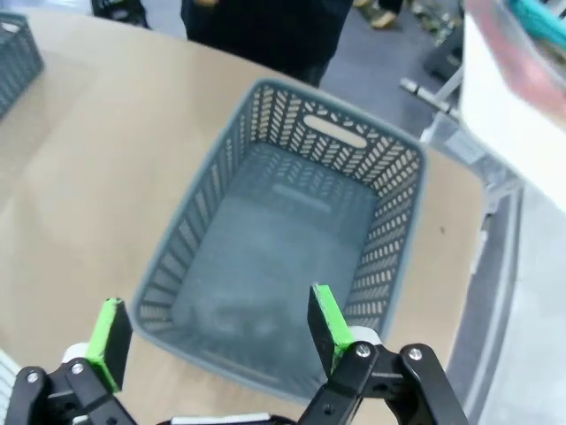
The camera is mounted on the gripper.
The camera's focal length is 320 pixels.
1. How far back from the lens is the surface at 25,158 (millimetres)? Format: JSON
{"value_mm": 383}
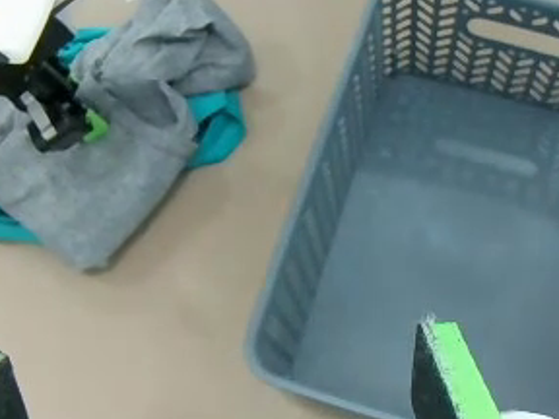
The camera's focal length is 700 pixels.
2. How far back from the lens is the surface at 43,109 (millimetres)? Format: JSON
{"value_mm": 456}
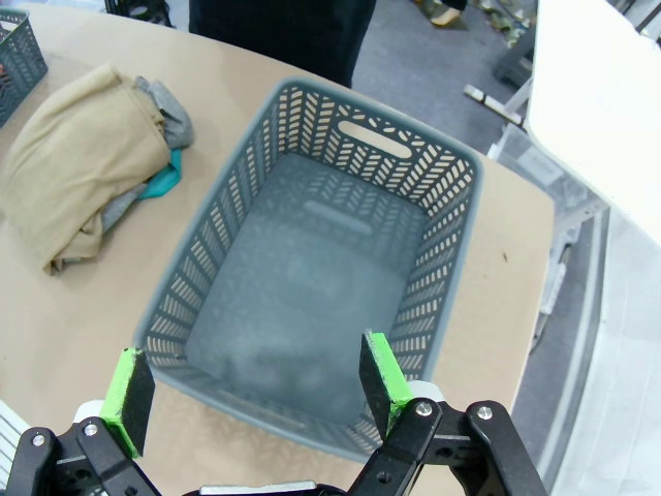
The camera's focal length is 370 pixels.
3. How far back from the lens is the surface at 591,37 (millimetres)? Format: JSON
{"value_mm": 740}
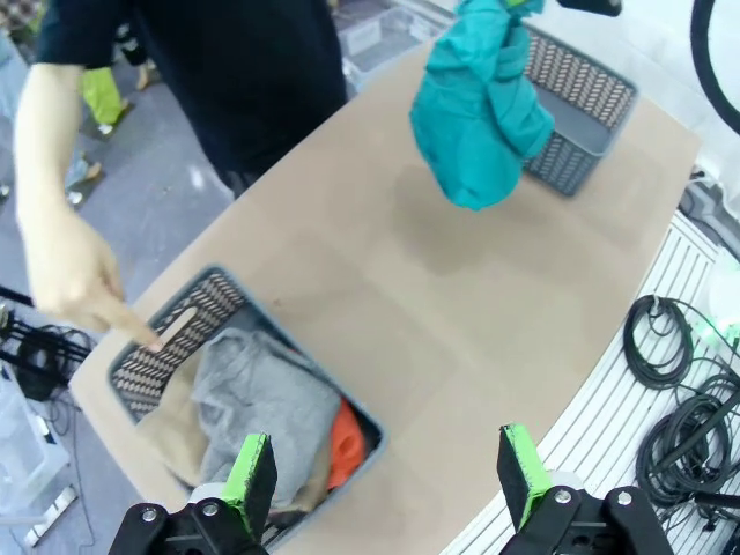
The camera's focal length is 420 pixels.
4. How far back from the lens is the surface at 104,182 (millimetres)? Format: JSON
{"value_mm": 1810}
